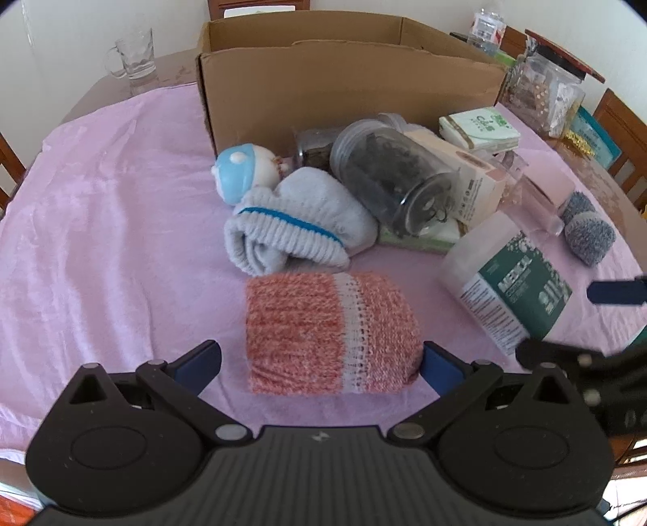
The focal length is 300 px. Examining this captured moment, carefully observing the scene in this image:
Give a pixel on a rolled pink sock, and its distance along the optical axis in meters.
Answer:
[330, 330], 0.130 meters

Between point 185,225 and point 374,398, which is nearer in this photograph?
point 374,398

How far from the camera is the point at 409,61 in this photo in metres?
0.189

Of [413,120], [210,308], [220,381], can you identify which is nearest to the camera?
[220,381]

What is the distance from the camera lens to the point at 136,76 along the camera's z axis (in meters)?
0.416

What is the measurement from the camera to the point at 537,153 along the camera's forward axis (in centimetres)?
30.7

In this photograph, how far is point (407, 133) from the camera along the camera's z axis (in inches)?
7.51

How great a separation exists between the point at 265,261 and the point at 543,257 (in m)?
0.170

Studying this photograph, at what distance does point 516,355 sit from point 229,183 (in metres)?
0.206

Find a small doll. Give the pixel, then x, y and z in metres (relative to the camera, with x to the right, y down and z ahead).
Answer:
[243, 172], at (-0.051, -0.066, 0.187)

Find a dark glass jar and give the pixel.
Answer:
(394, 188)

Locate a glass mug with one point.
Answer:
(136,53)

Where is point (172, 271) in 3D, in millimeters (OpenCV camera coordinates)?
(-97, -1, 183)

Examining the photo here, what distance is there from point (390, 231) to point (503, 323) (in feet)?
0.276

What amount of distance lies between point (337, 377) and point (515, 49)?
60.19 inches

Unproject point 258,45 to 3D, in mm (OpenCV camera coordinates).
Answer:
(-83, -301, 311)

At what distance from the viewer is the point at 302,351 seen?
12.6 centimetres

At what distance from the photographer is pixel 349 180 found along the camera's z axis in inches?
7.01

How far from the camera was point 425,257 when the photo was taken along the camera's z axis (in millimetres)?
198

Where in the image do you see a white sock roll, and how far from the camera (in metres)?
(295, 229), 0.158 metres

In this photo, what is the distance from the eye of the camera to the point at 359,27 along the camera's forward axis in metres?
0.320

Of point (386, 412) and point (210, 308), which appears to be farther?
point (210, 308)
